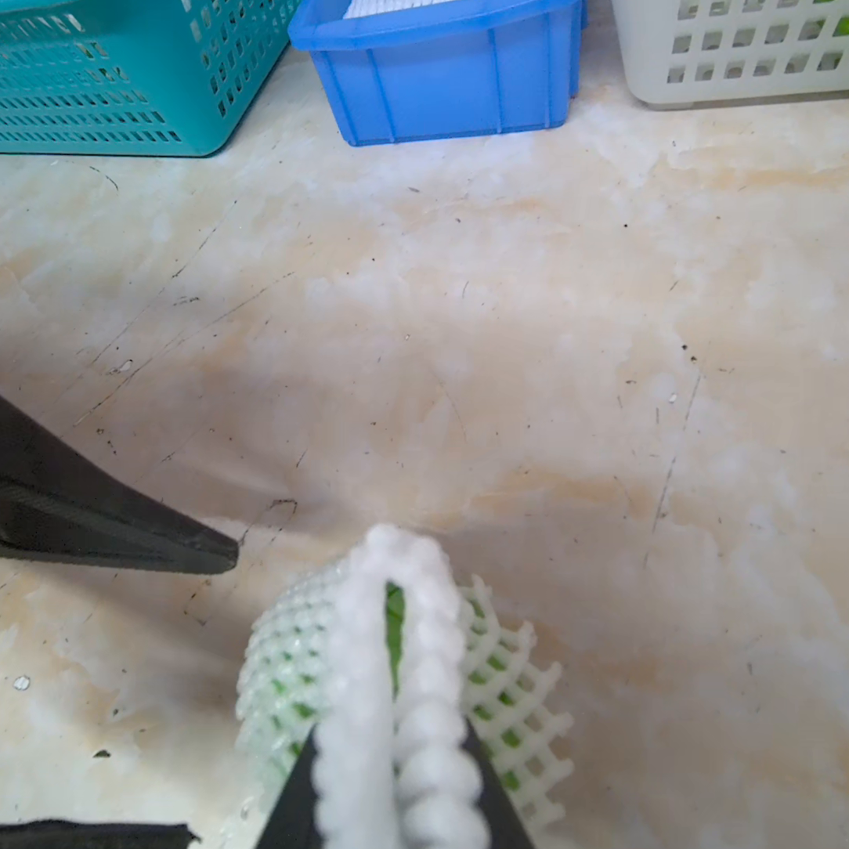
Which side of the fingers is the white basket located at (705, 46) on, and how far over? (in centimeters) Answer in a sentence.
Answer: The left/right gap between the gripper fingers and the white basket located at (705, 46) measures 12.8cm right.
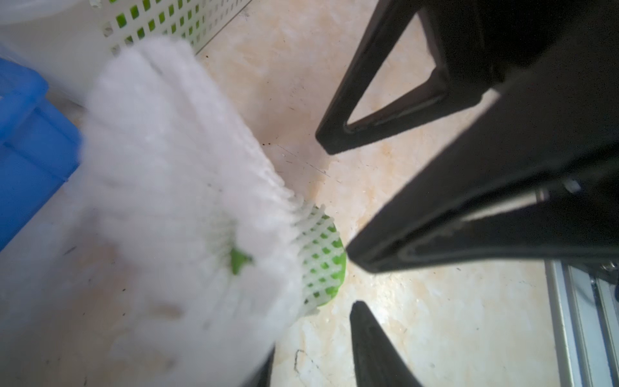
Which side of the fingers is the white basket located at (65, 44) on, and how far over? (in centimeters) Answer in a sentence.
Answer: The left/right gap between the gripper fingers and the white basket measures 13.7cm left.
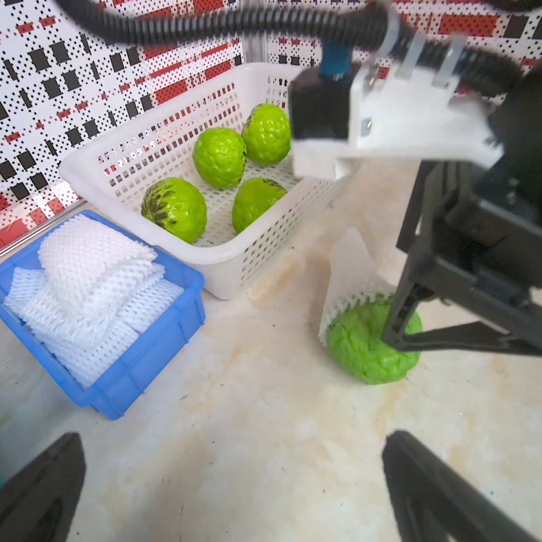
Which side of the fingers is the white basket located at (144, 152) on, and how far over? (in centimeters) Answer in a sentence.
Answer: The left/right gap between the gripper fingers and the white basket measures 11.8cm left.
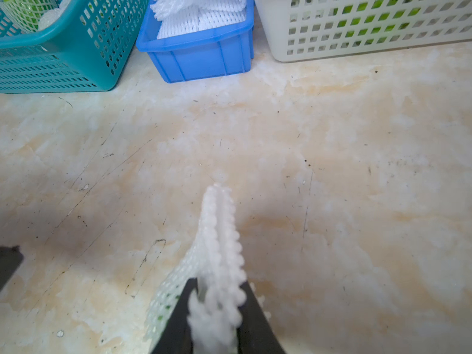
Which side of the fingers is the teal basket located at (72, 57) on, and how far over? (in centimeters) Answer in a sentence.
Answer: The left/right gap between the gripper fingers and the teal basket located at (72, 57) measures 16.9cm left.
